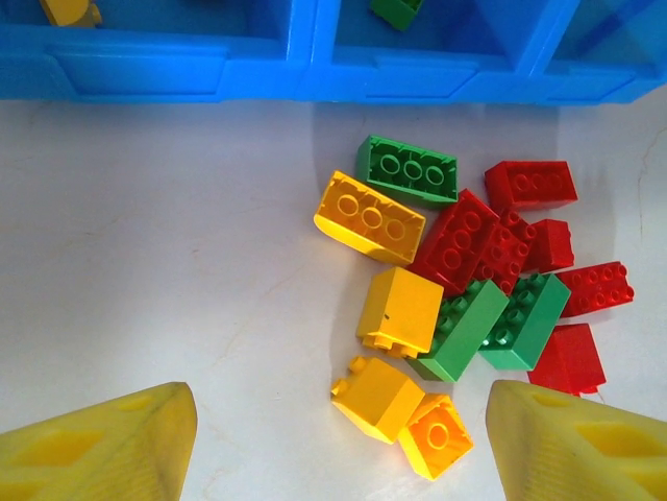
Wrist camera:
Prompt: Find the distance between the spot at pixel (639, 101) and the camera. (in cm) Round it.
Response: Its depth is about 40 cm.

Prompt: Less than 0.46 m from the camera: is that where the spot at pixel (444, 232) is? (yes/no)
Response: Yes

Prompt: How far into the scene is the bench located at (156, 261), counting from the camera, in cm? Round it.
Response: 21 cm or so.

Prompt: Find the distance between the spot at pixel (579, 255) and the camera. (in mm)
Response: 319 mm from the camera.

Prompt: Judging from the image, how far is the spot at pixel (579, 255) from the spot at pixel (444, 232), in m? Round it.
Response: approx 0.14 m

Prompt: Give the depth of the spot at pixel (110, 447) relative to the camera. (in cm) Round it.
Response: Estimated at 6 cm.

